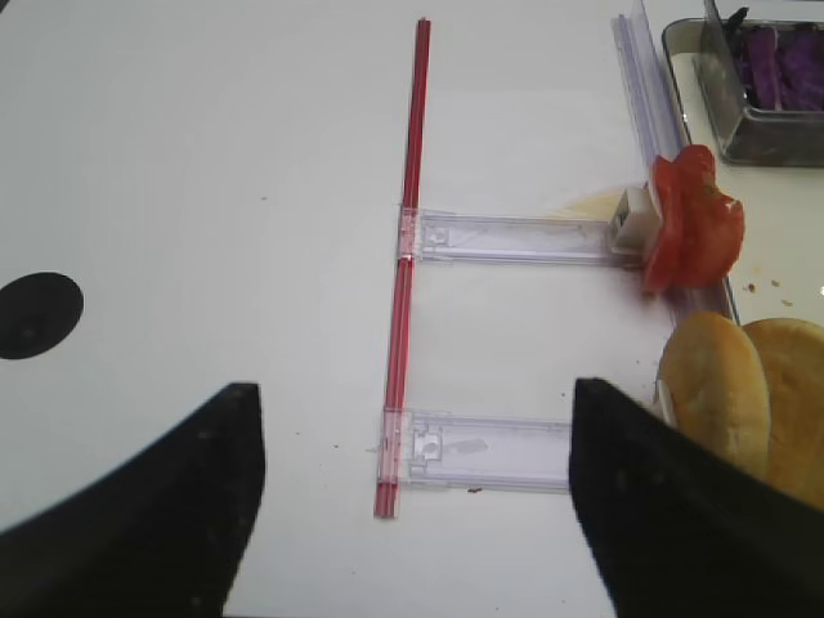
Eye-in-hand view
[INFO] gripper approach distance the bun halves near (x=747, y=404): 10.2 cm
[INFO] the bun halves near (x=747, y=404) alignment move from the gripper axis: right 12.6 cm, down 6.1 cm
